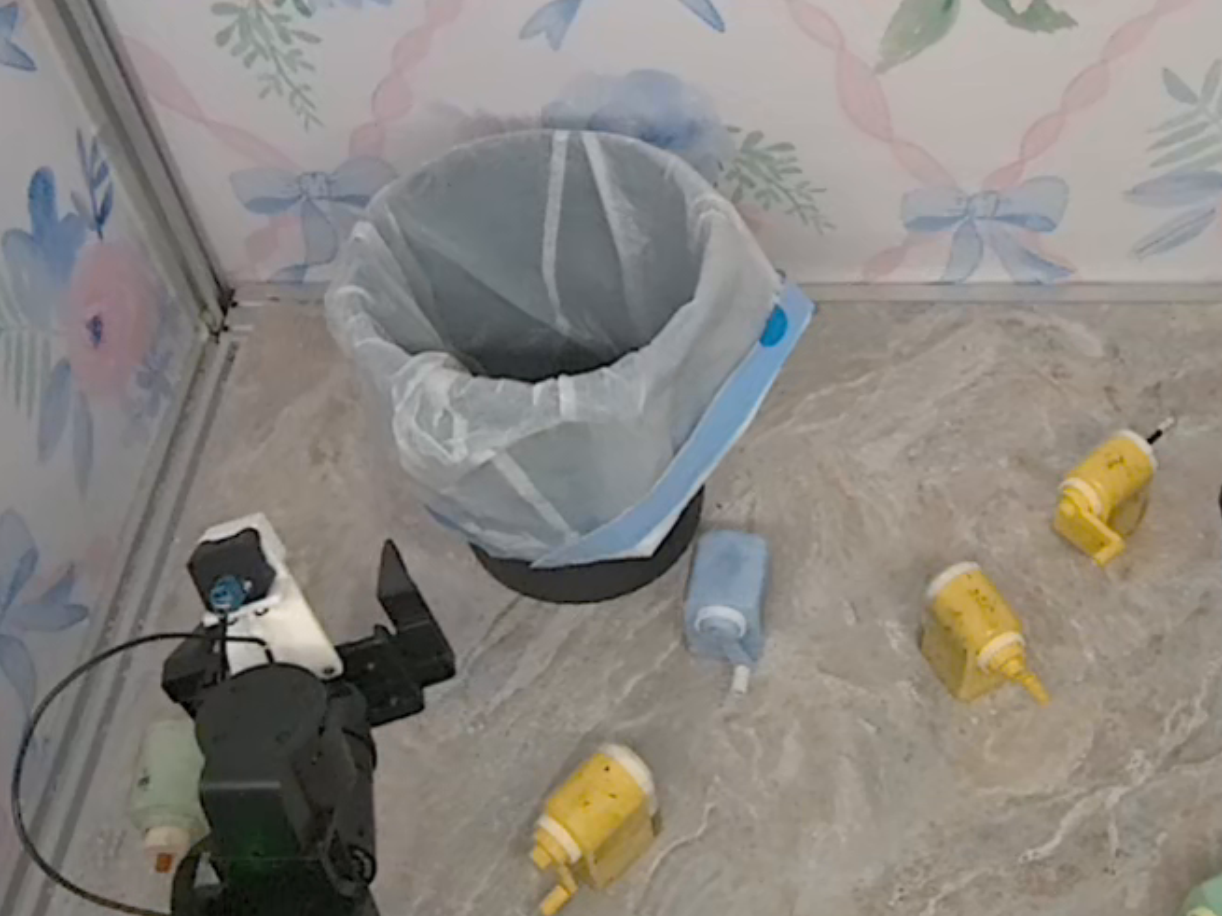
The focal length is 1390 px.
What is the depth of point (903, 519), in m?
1.083
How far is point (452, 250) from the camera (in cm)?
92.8
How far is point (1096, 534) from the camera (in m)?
1.004
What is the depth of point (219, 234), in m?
1.221
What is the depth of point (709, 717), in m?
0.979
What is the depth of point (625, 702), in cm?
98.2
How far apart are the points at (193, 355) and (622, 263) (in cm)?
50.6
